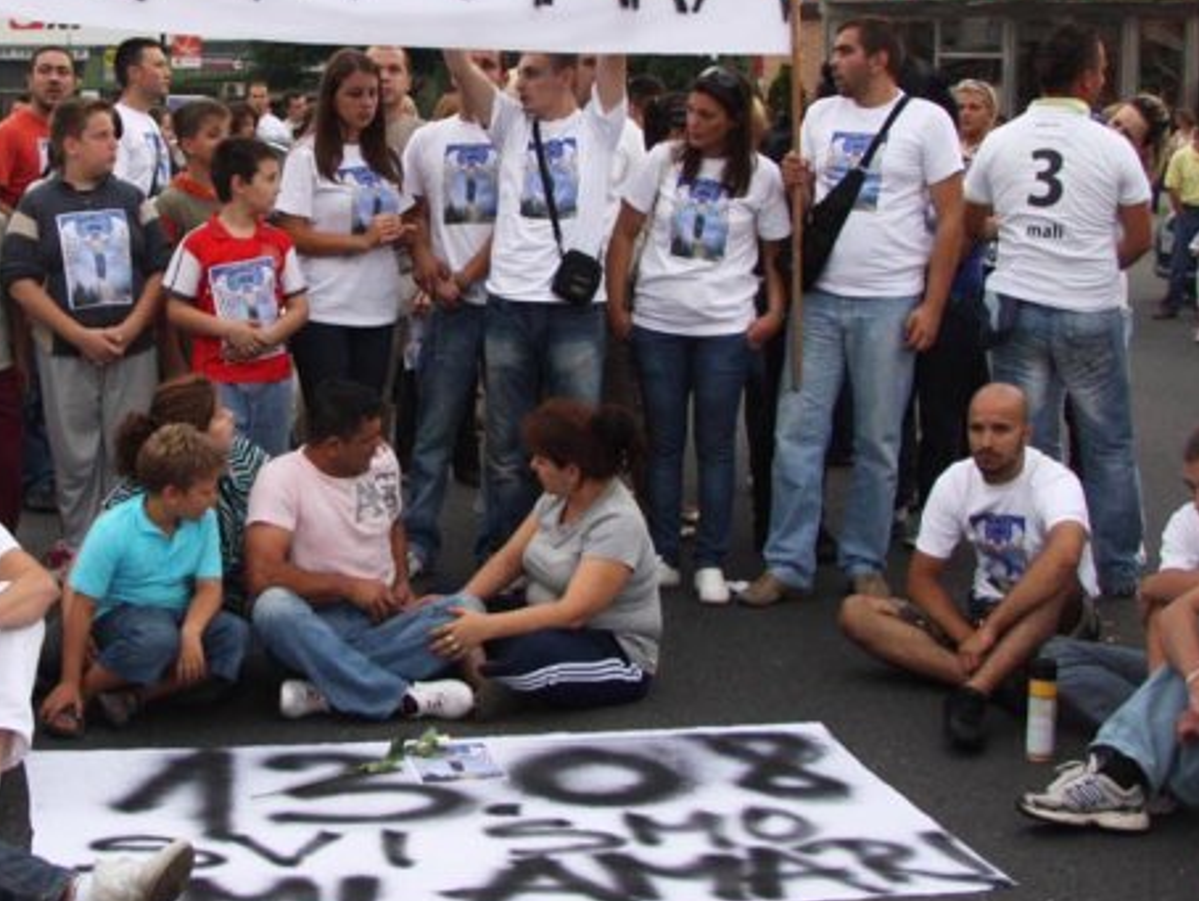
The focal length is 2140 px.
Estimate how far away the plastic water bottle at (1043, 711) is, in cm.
595.3
